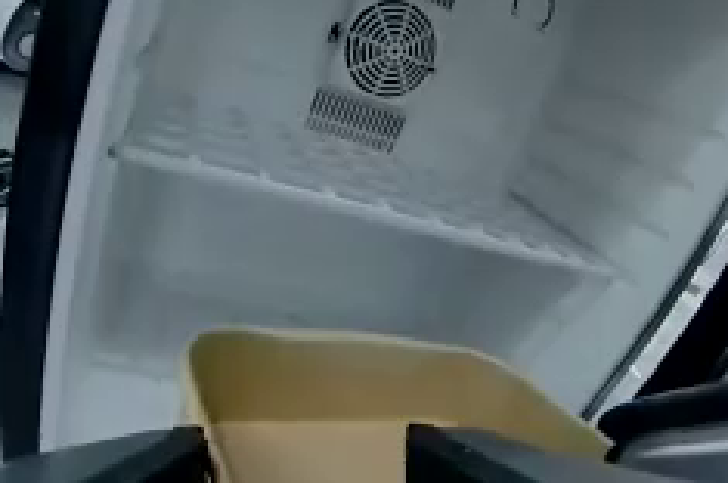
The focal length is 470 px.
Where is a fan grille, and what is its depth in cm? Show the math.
Position in the image: (391, 41)
Opposite edges: (390, 1), (390, 97)
Apparent size = 97 - 1 = 96 px
Physical size ≈ 7.9 cm
Distance from the camera = focal length · physical size / apparent size = 470 · 7.9 / 96 = 38.7 cm
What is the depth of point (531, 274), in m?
0.40
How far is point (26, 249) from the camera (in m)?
0.17
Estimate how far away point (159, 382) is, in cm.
29.7
